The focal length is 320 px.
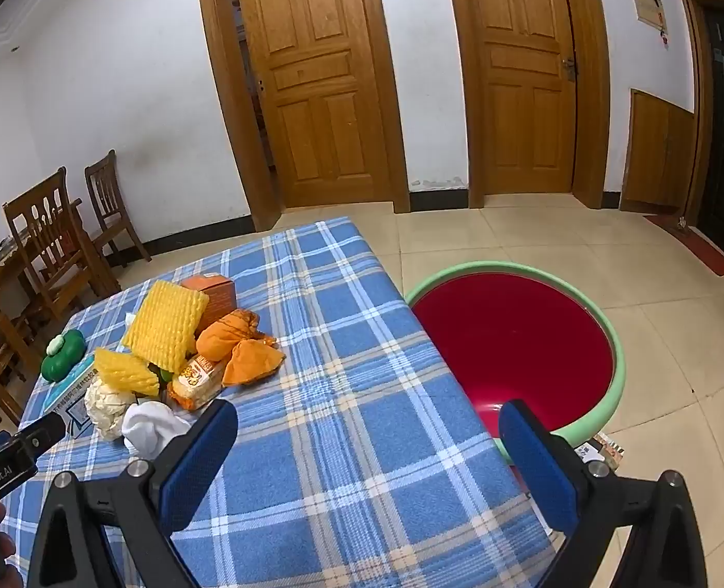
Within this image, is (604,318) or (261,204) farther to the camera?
(261,204)

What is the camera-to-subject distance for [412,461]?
0.553ft

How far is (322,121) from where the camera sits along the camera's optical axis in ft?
5.80

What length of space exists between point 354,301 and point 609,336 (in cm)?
26.2

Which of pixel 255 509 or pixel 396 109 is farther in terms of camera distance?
pixel 396 109

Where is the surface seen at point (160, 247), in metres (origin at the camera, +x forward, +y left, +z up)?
(2.038, 1.517, 0.372)

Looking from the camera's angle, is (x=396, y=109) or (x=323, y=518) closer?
(x=323, y=518)

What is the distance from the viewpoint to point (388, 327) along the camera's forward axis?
0.27 meters

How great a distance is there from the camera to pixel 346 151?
6.123ft

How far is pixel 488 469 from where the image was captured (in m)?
0.15

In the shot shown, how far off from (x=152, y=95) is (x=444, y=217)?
6.508ft

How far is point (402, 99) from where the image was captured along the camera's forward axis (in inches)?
56.27

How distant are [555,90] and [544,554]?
2292 mm

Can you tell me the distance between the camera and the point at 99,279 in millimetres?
1285

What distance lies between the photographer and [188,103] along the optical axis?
1.44 meters

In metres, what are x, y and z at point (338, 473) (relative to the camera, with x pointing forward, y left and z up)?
(0.170, 0.014, -0.108)

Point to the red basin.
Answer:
(515, 345)

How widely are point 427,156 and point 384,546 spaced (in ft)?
5.81
